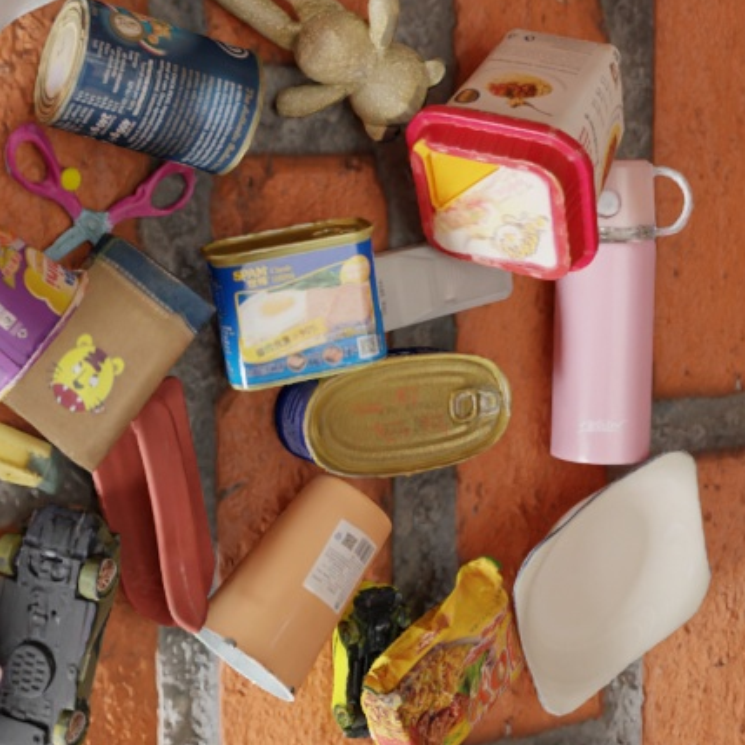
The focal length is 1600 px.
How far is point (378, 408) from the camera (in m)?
0.97
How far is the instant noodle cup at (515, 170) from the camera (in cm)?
97.7
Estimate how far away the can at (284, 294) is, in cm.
94.8
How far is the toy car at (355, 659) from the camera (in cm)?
101.4
